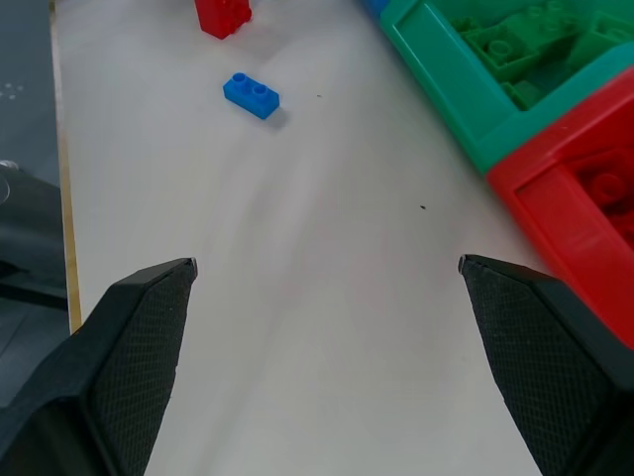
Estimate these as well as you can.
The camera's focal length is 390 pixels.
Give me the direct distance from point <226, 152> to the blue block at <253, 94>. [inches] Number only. 1.5
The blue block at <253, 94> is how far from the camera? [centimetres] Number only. 23.1
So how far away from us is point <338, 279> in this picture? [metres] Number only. 0.195
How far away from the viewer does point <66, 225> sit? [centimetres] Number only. 19.2
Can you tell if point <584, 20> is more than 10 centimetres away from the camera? Yes.
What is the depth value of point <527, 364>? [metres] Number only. 0.074
